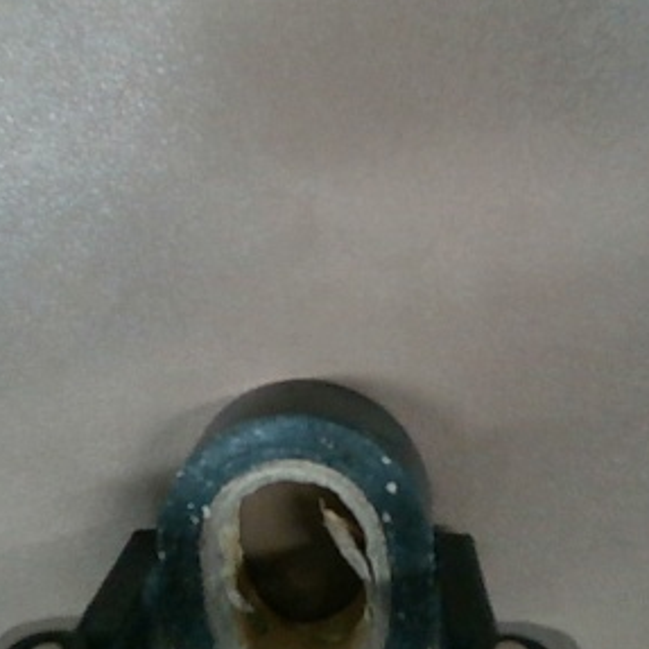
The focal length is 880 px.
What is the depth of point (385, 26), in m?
0.136
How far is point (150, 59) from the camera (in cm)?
13.7
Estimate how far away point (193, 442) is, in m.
0.151
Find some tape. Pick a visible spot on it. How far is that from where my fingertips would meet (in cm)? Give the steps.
Where the fingertips would meet: at (300, 619), depth ≈ 16.4 cm
Tape: at (295, 532), depth ≈ 15.4 cm
Forward = object depth − fingertip depth = 15.4 − 16.4 = -1.0 cm
Right of the fingertips ≈ 0.0 cm
Down from the fingertips ≈ -1.9 cm
Total distance = √(forward² + right² + down²) = √((-1.0)² + 0.0² + (-1.9)²) = 2.1 cm
